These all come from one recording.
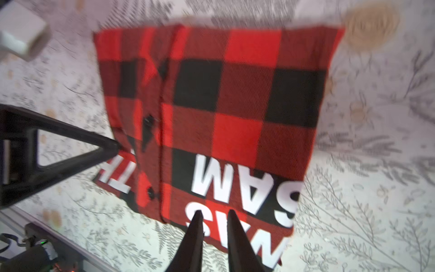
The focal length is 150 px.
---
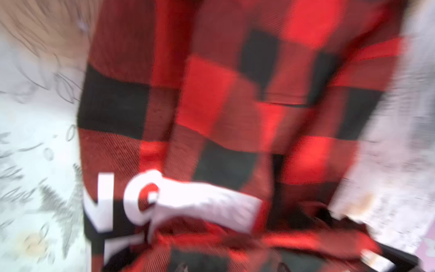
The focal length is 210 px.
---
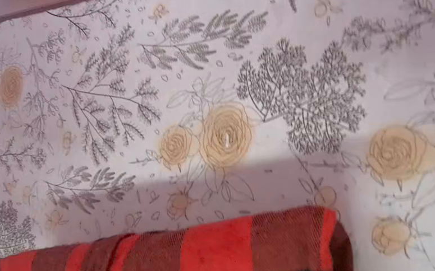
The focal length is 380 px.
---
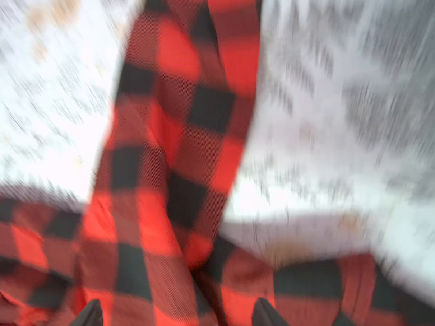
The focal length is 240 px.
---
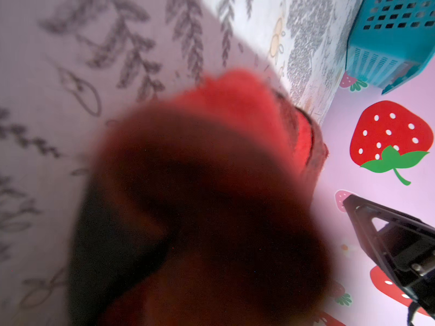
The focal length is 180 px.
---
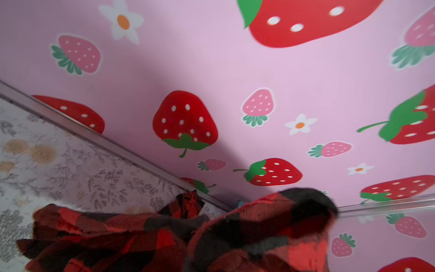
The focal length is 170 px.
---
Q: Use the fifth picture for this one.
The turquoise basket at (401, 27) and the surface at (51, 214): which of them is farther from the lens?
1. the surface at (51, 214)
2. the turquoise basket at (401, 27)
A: 2
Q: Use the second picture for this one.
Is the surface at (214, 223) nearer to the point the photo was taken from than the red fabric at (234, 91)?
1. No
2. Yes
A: 1
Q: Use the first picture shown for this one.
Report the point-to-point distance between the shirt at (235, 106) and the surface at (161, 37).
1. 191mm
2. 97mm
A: 2
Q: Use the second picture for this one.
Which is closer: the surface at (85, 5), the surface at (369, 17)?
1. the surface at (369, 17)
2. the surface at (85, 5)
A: 2
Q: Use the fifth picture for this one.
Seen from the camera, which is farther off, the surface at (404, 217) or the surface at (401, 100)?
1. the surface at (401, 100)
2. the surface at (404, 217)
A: 1
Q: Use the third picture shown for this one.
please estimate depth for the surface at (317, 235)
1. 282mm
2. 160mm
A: 2
